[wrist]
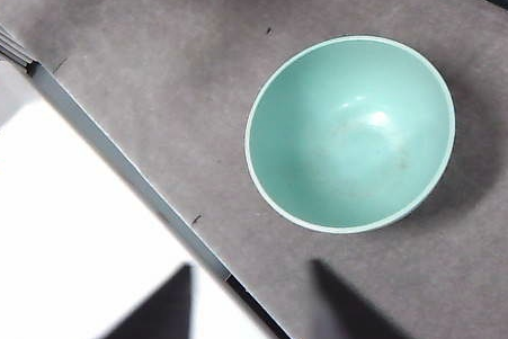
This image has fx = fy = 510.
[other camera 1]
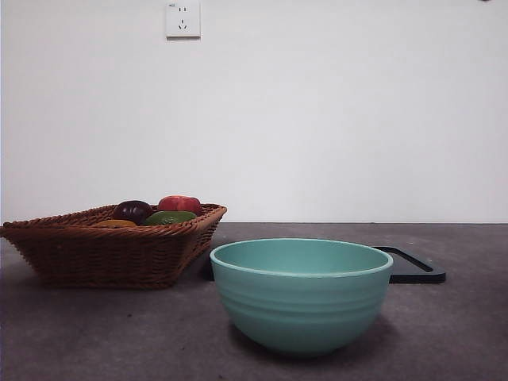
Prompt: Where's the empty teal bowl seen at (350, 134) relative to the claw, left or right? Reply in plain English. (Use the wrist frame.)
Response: To grasp the empty teal bowl seen at (350, 134), the jaws have to slide right.

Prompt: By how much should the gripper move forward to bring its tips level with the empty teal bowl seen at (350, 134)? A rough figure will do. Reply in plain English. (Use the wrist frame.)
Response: Projected onto the approach axis, the distance from the fingertips to the empty teal bowl seen at (350, 134) comes to 9 inches.

